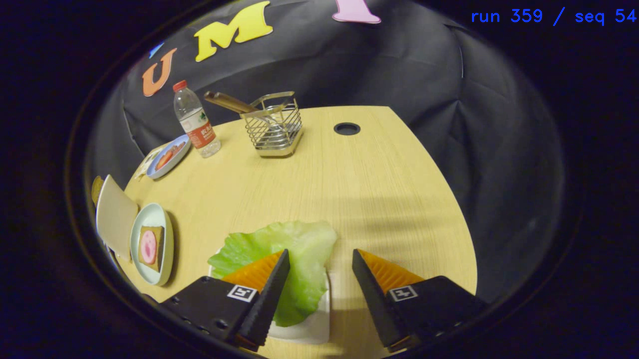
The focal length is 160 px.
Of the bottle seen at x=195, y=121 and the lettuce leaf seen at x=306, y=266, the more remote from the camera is the bottle.
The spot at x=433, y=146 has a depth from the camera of 61.0 centimetres.
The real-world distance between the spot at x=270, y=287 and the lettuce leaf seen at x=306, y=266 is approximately 5.8 centimetres.
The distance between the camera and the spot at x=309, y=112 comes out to 42.1 centimetres.
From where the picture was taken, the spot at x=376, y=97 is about 52.0 centimetres away.
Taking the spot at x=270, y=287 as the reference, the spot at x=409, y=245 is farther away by 7.6 centimetres.
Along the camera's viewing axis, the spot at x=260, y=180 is 24.8 centimetres out.
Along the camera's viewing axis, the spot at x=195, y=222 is 19.3 centimetres out.
